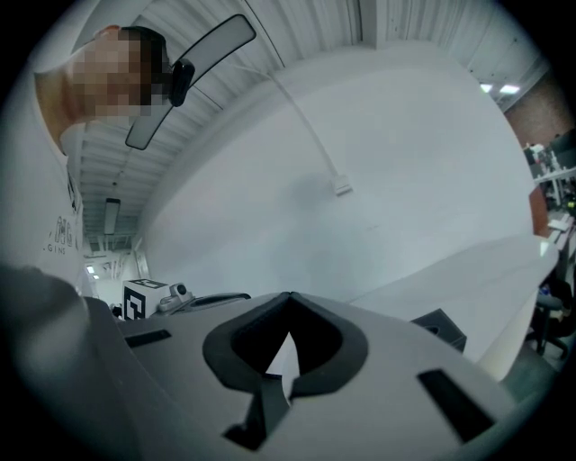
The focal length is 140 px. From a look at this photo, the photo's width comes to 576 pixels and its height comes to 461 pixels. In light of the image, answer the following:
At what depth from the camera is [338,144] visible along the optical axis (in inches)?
26.07

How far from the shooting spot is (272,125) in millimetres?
802

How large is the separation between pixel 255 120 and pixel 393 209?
1.100 meters

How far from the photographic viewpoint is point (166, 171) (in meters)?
1.363

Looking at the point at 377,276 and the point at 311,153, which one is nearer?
the point at 377,276

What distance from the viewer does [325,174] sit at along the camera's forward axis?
0.693 meters

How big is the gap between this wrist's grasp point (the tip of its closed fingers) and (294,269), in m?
0.679

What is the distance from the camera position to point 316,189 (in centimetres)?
71.2

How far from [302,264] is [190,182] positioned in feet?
4.211

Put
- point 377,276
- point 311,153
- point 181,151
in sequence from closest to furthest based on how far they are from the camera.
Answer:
1. point 377,276
2. point 311,153
3. point 181,151

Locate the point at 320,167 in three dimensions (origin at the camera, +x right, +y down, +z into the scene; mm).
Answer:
(177, -336, 700)

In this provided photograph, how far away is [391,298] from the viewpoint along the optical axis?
0.478 m

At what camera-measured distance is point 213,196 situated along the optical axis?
0.987 meters

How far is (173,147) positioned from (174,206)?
2.312ft

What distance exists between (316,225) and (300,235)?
0.105 metres

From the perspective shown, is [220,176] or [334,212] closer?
[334,212]

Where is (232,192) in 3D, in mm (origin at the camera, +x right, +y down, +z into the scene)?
(-399, -263, 914)

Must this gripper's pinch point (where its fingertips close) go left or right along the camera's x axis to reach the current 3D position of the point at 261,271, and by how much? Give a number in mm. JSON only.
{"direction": "left", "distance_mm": 166}

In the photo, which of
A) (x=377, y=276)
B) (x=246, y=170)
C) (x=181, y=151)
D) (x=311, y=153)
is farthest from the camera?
(x=181, y=151)

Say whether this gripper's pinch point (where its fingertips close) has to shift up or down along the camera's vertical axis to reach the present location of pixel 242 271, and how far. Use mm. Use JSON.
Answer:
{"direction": "down", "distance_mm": 240}

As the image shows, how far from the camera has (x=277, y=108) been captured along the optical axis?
0.789m

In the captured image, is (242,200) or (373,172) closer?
(373,172)

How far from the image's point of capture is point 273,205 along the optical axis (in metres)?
0.803

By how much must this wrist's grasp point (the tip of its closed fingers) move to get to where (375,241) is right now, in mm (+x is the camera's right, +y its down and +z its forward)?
(443, 11, 506)

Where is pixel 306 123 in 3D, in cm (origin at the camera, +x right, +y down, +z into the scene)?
(11.1, -65.6, 72.1)

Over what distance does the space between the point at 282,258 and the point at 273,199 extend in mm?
358

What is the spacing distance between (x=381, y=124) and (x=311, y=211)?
65.8cm
